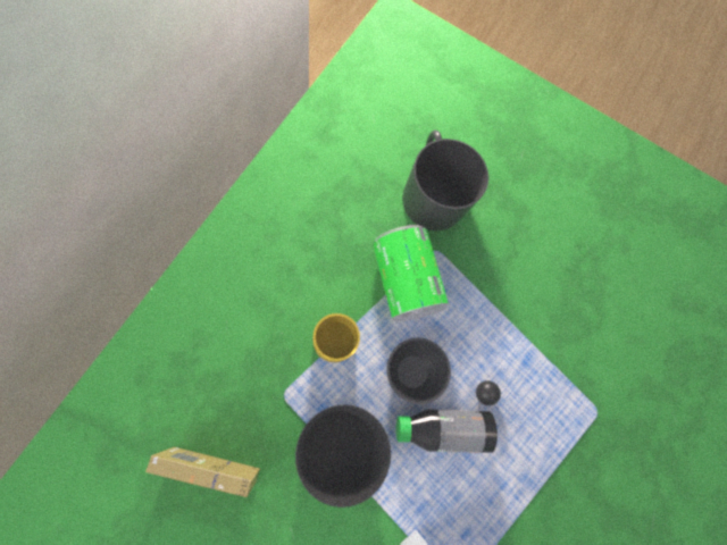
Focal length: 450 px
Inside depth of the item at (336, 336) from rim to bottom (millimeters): 42 millimeters
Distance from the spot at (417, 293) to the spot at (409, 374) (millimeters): 115 millimeters
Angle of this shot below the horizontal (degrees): 73°
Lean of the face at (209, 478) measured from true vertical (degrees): 89°
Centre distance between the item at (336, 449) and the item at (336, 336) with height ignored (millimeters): 130 millimeters
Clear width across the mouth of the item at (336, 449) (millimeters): 101 millimeters
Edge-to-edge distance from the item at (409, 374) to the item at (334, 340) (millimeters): 40 millimeters
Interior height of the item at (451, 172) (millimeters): 81 millimeters
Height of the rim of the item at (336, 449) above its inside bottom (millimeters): 70 millimeters
